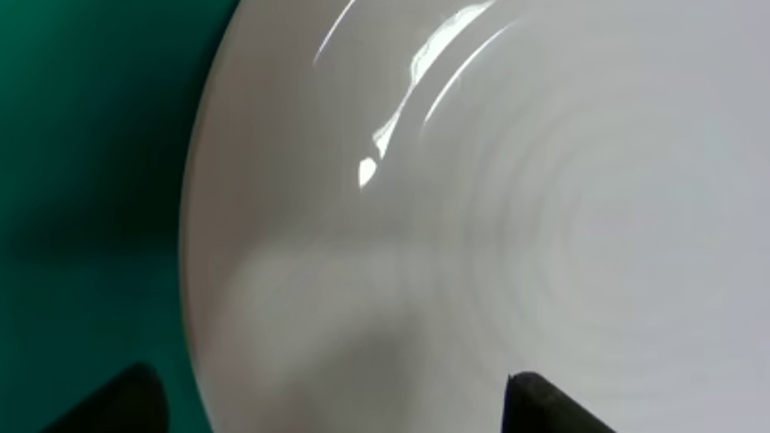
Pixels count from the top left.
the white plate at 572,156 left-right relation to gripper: right
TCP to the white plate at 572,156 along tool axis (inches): 1.9
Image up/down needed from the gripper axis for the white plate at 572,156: up
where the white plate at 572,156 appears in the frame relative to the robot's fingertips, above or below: above
